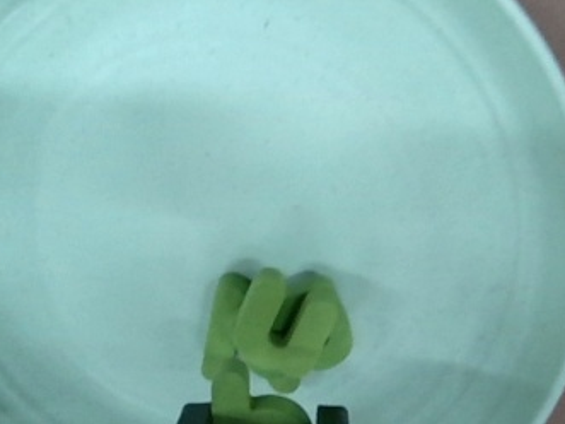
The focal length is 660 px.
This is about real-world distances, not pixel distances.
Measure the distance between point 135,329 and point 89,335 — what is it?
1.4 centimetres

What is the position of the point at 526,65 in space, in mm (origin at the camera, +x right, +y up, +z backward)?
(58, 35, -155)

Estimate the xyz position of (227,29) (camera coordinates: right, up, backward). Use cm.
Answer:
(-1.4, 4.7, -17.3)

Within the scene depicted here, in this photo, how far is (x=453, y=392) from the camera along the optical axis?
0.637 feet

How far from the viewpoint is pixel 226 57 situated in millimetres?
175

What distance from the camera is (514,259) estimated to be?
0.597 feet

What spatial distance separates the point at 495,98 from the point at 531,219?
3.4 centimetres

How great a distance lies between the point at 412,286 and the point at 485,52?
68mm

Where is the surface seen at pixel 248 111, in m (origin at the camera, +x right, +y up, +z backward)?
(-0.009, 0.027, -0.179)

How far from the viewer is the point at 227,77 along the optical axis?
17.7cm

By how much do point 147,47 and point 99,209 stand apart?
0.047m

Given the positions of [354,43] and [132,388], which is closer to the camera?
[354,43]

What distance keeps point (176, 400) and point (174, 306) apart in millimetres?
31

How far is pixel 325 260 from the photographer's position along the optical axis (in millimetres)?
190

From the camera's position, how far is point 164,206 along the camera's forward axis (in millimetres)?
188

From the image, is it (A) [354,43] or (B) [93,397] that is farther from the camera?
(B) [93,397]

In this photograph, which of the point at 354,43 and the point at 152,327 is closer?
the point at 354,43

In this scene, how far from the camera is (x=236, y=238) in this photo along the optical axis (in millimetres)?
189

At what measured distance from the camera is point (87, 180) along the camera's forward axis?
18.6 cm

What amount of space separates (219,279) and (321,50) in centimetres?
7.1

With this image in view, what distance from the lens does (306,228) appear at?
18.7cm
